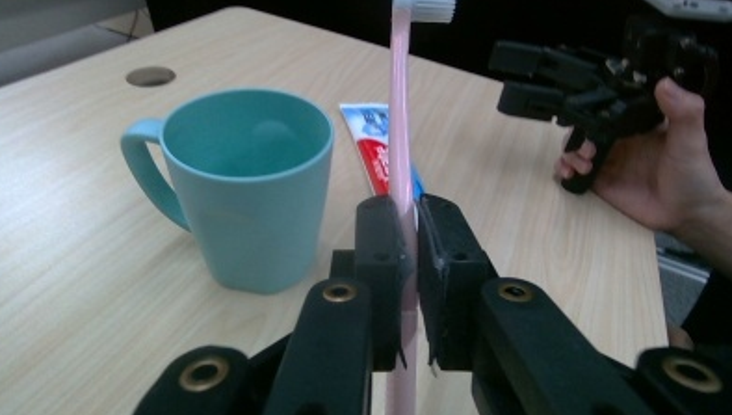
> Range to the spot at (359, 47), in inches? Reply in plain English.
22.2 inches or so.
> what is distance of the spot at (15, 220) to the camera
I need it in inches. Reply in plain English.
That's 10.7 inches.
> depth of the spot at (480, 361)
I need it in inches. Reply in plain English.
The depth is 3.0 inches.
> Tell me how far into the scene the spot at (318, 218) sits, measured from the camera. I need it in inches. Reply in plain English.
Roughly 9.2 inches from the viewpoint.
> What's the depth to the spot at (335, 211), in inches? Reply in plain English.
12.5 inches, roughly.
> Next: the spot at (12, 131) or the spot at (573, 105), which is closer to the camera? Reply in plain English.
The closer one is the spot at (573, 105).
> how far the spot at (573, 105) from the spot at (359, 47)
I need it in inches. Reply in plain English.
Roughly 14.1 inches.
